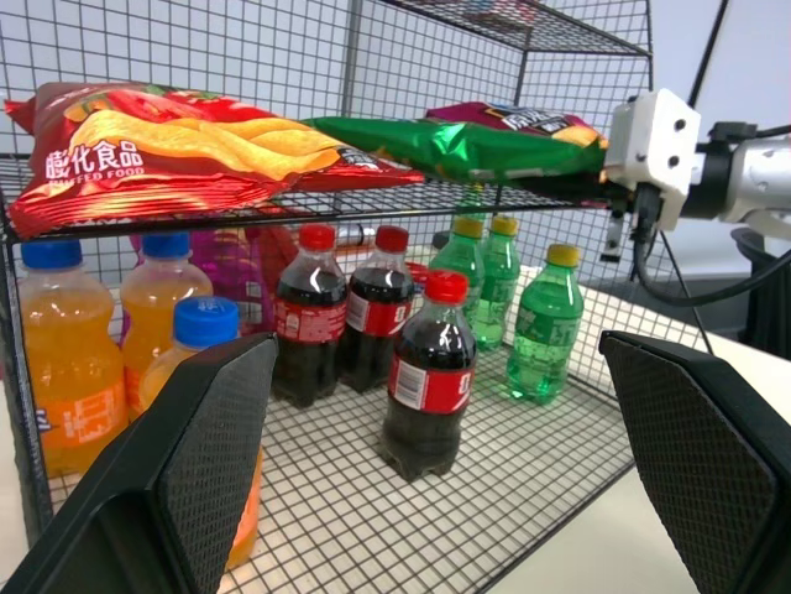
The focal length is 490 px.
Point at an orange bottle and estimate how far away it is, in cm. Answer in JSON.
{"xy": [166, 279], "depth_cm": 30.0}
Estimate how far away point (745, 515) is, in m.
0.061
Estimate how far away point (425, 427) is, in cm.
33.2
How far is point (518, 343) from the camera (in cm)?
46.2
